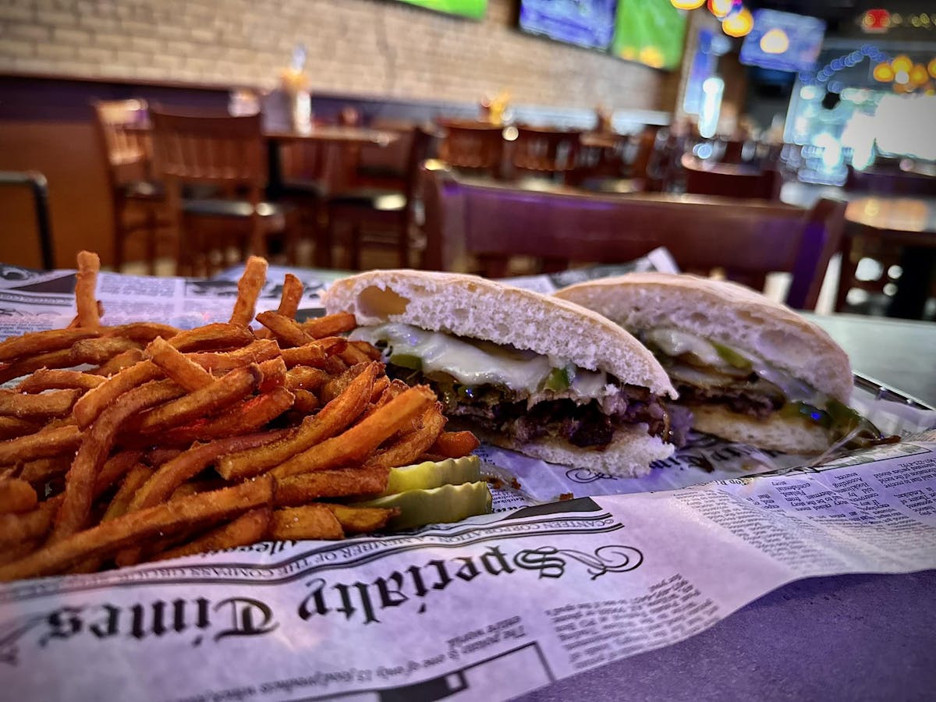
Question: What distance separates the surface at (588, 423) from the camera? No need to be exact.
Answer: approximately 0.31 m

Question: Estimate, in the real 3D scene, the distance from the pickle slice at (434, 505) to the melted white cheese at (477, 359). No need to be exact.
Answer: approximately 0.09 m

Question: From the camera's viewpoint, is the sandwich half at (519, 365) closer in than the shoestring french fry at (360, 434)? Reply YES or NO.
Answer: NO

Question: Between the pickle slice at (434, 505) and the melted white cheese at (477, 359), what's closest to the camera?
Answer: the pickle slice

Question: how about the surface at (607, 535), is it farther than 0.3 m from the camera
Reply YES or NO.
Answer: NO

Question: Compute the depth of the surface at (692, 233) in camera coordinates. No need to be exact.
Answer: approximately 0.44 m

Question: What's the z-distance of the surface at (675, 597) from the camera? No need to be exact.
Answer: approximately 0.20 m

